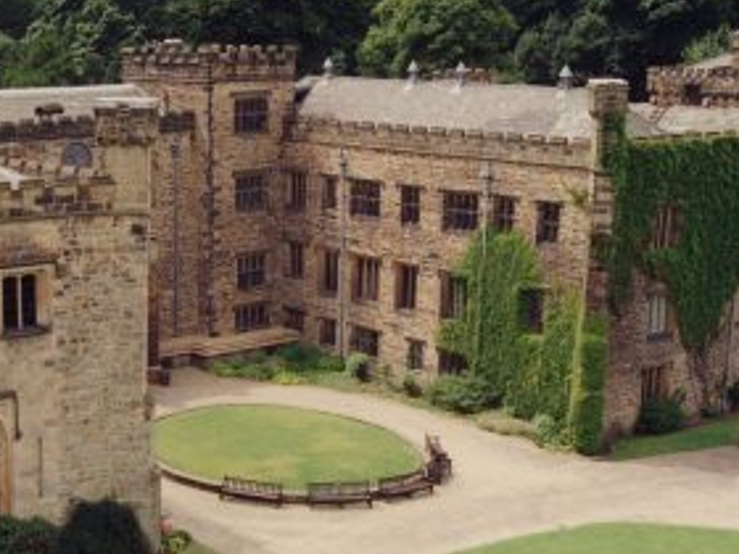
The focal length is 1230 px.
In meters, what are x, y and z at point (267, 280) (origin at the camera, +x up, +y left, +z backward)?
(-0.18, 4.65, -56.03)

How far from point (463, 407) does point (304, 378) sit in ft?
24.6

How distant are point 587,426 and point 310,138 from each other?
17864 mm

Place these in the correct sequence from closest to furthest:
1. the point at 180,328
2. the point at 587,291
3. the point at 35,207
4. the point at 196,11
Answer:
the point at 35,207 → the point at 587,291 → the point at 180,328 → the point at 196,11

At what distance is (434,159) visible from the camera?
161ft

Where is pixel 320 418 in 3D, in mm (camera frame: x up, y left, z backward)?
(-5295, 1861, -46414)

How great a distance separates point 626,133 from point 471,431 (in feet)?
39.6

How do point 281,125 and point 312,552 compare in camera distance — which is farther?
point 281,125

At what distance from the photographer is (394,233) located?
5099 centimetres

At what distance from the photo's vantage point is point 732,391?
49.7 meters

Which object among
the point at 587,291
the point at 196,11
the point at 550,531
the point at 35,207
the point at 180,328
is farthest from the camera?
the point at 196,11

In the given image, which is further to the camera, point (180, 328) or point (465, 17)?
point (465, 17)

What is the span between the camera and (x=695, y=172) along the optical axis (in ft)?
152

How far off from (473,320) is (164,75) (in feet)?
56.1

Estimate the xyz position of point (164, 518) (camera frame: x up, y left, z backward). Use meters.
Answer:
(-7.17, 6.07, -36.20)

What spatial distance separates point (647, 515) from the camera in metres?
38.6

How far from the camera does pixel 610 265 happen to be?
44351 mm

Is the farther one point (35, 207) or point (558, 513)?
point (558, 513)

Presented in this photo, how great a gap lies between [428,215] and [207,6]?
104ft

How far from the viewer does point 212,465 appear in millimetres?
40548

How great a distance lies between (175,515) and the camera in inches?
1439

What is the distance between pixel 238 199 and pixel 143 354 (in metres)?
22.1

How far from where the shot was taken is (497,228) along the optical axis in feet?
156
